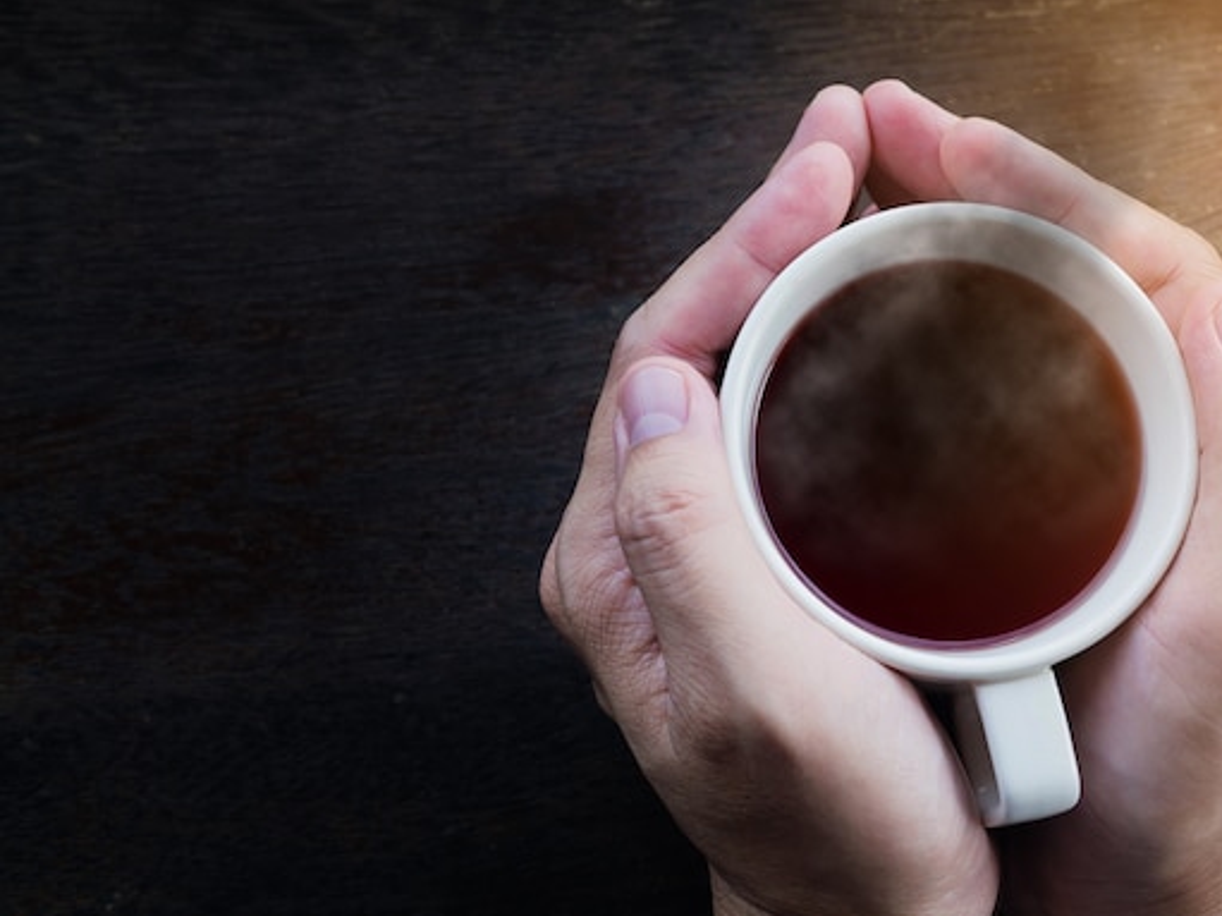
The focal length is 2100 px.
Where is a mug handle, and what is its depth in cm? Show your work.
Location: (1017, 747)
Edges: (1000, 682), (1034, 819)
Span in the image = sqrt((1034 - 1000)**2 + (819 - 682)**2) = 141 px
True span ~ 2.6 cm
Distance from the camera = focal length * true span / span in the image = 2100 * 2.6 / 141 = 38.7 cm
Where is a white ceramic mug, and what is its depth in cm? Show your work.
Location: (1149, 539)
Edges: (938, 204), (1058, 811)
Span in the image = sqrt((1058 - 938)**2 + (811 - 204)**2) = 619 px
True span ~ 12.1 cm
Distance from the camera = focal length * true span / span in the image = 2100 * 12.1 / 619 = 41.1 cm
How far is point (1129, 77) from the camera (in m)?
0.512
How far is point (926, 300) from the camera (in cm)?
43.9
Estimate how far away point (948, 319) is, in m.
0.442
